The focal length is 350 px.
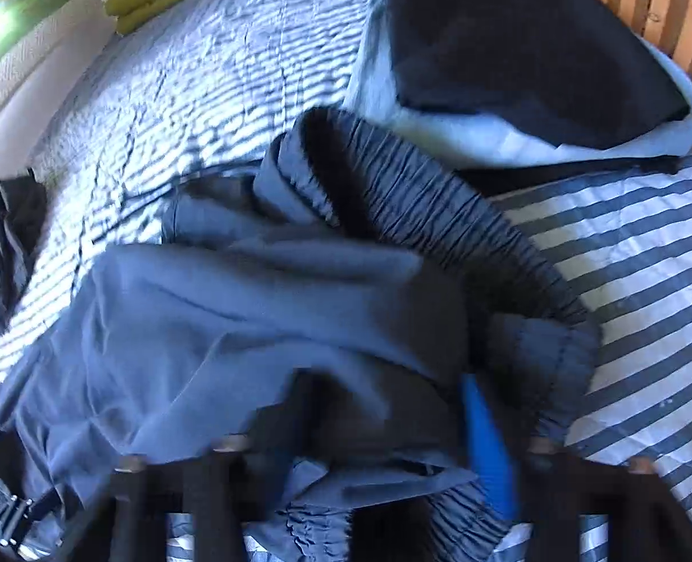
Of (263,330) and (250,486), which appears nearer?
(250,486)

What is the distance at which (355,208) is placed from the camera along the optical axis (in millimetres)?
178

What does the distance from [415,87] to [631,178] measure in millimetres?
162

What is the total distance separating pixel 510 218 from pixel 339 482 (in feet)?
0.57

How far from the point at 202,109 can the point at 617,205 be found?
417 millimetres

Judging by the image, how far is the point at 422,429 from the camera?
0.321 ft

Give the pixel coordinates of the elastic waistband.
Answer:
[441,210]

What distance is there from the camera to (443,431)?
0.330 feet

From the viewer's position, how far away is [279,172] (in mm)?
174

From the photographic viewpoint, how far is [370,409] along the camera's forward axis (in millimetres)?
100

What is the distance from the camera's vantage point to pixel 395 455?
0.10 m

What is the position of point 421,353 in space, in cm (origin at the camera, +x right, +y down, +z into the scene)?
(2.4, 2.3, 11.0)

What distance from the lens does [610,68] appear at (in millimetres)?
155

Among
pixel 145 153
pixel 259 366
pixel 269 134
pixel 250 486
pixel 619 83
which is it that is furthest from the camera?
pixel 145 153

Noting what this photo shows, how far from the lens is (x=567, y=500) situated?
4.9 cm

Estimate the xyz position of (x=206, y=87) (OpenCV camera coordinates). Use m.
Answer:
(-0.185, -0.246, 0.381)

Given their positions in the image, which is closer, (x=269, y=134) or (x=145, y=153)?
(x=269, y=134)
